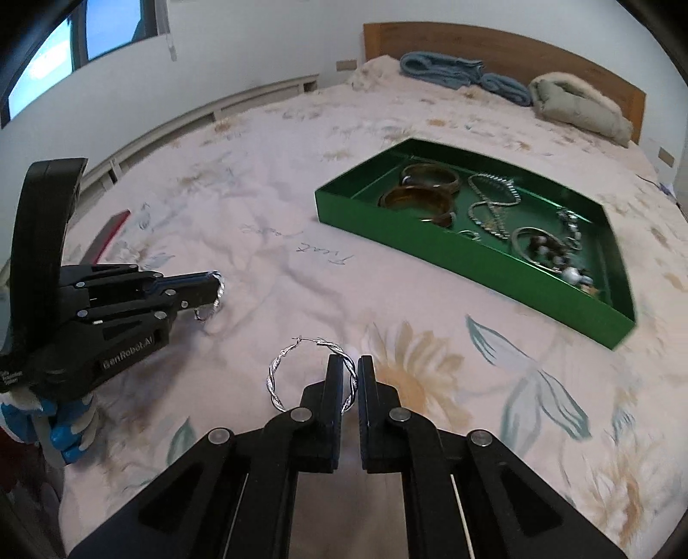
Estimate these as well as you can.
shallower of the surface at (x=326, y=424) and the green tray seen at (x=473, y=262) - the surface at (x=326, y=424)
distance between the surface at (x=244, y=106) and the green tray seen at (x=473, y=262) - 66 inches
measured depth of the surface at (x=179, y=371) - 6 inches
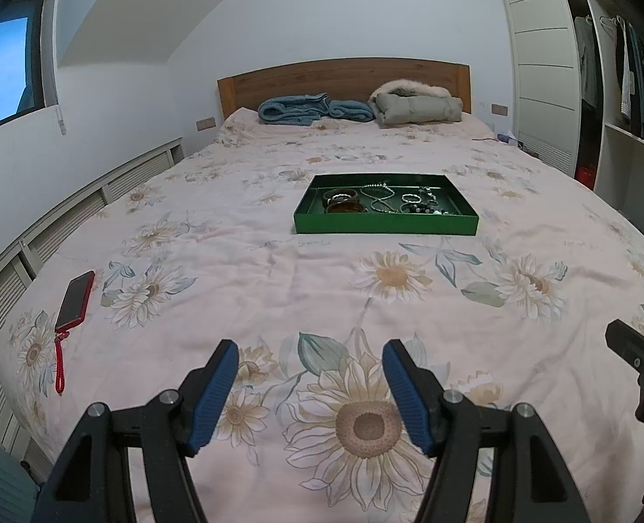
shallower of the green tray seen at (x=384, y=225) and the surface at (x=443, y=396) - the surface at (x=443, y=396)
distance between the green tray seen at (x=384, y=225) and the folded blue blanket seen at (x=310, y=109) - 52 inches
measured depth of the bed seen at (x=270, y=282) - 13 inches
